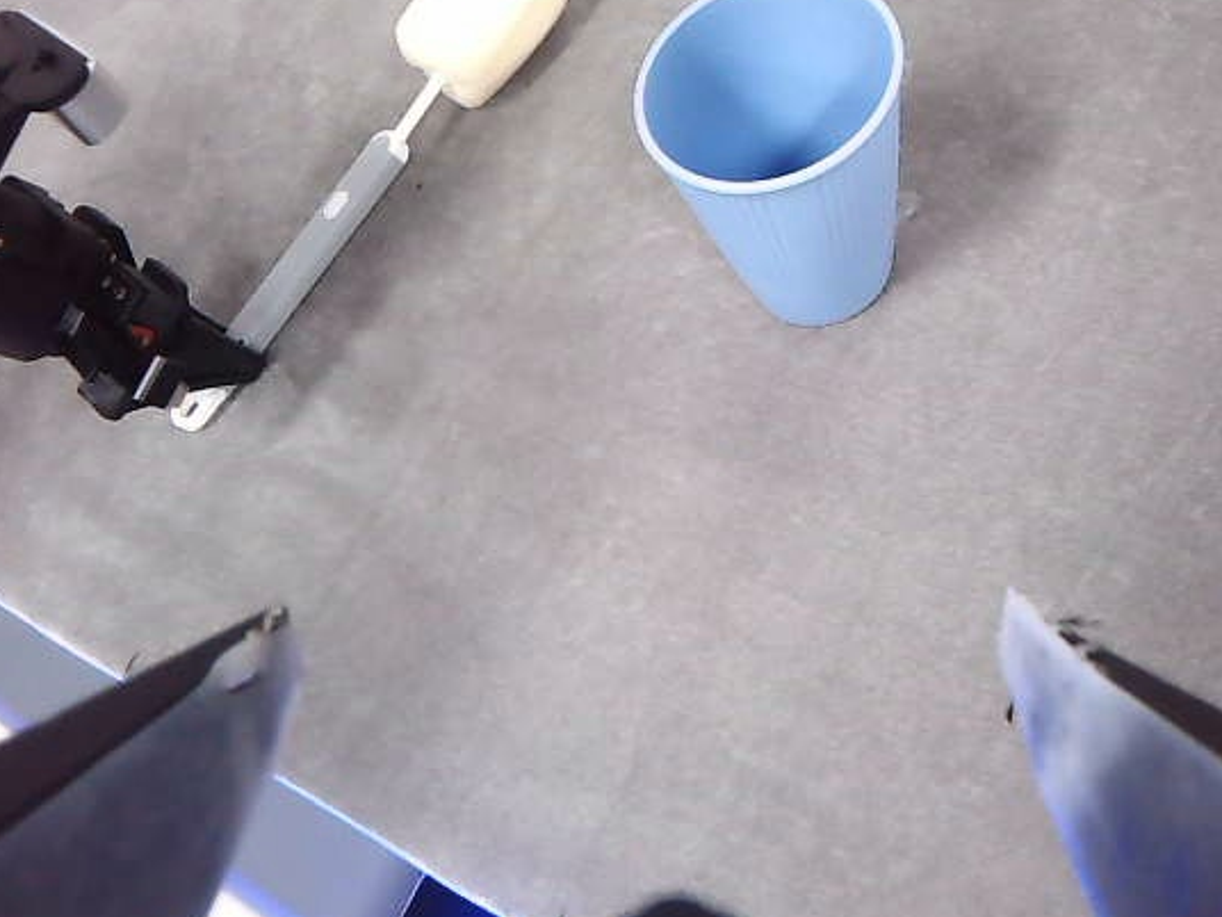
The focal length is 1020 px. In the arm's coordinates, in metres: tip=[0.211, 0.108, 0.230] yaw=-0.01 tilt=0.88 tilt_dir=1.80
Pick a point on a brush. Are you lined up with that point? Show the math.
Brush: pixel (338, 238)
Spot straight below the gripper: (843, 834)
Offset right in the picture ≈ -0.219 m
Offset up in the picture ≈ 0.272 m
Picture right, in the arm's axes = (cos(yaw), sin(yaw)) = (cos(-0.01), sin(-0.01)) = (1.000, -0.010)
Picture up, in the arm's axes = (-sin(yaw), cos(yaw)) = (0.010, 1.000)
Move = offset right × picture right + offset up × picture up = -0.219 × (1.000, -0.010) + 0.272 × (0.010, 1.000) = (-0.216, 0.274) m
New position = tip + move = (0.211, 0.108) + (-0.216, 0.274) = (-0.005, 0.382) m
Length of the move = √((-0.216)² + 0.274²) = 0.349 m
Lined up (within 0.02 m)? 0.349 ≥ 0.02, so no
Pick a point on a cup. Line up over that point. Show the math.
Cup: pixel (792, 144)
Spot straight below the gripper: (843, 834)
Offset right in the picture ≈ 0.004 m
Offset up in the picture ≈ 0.242 m
Picture right, in the arm's axes = (cos(yaw), sin(yaw)) = (cos(-0.01), sin(-0.01)) = (1.000, -0.010)
Picture up, in the arm's axes = (-sin(yaw), cos(yaw)) = (0.010, 1.000)
Move = offset right × picture right + offset up × picture up = 0.004 × (1.000, -0.010) + 0.242 × (0.010, 1.000) = (0.006, 0.242) m
New position = tip + move = (0.211, 0.108) + (0.006, 0.242) = (0.217, 0.350) m
Length of the move = √(0.006² + 0.242²) = 0.242 m
Lined up before moving (within 0.02 m)? 0.242 ≥ 0.02, so no
